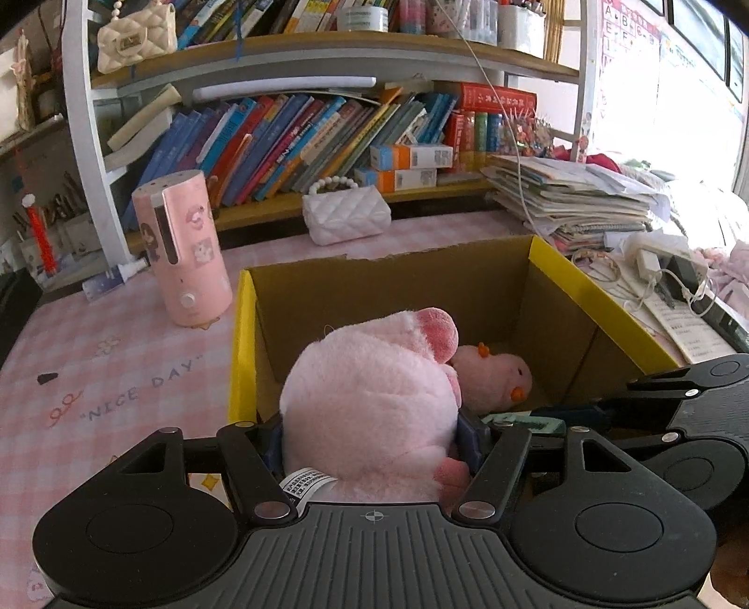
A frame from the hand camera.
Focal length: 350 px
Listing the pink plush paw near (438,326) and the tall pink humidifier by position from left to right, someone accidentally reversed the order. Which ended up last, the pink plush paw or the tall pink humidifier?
the tall pink humidifier
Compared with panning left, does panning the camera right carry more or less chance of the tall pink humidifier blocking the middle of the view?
less
